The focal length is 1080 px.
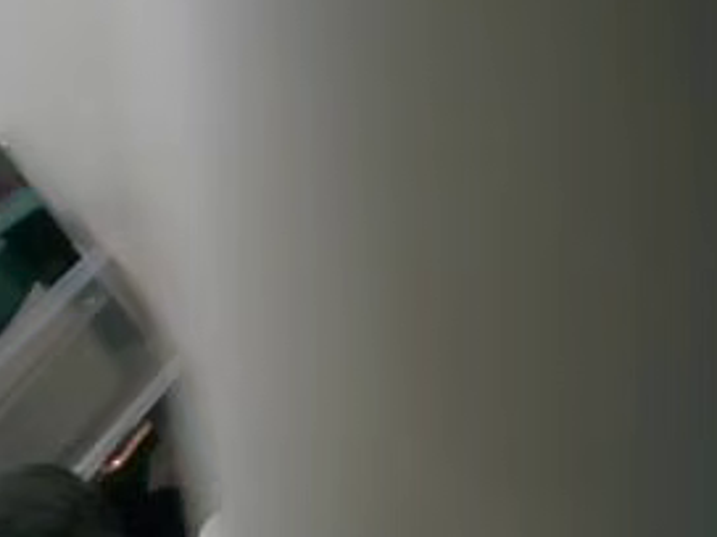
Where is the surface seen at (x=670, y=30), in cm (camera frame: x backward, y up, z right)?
(-7.6, 1.6, 2.1)

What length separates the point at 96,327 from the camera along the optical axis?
957mm

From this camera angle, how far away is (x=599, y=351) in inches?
2.94

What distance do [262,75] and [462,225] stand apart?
0.018 m

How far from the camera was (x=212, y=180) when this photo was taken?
76 millimetres

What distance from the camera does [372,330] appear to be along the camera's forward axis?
0.240 feet

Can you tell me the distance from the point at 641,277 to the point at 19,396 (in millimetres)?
861

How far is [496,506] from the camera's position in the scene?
73mm

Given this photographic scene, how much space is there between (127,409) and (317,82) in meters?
0.910

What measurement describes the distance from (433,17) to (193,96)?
1.8cm

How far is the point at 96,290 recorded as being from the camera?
938mm

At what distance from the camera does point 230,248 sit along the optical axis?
0.075 metres

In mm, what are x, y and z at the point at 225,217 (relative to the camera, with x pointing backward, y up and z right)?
(-75, 3, -9)

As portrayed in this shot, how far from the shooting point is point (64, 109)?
32.06 inches

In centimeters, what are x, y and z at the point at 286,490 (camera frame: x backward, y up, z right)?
(-7.2, -1.5, -0.5)

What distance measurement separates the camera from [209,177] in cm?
7.6
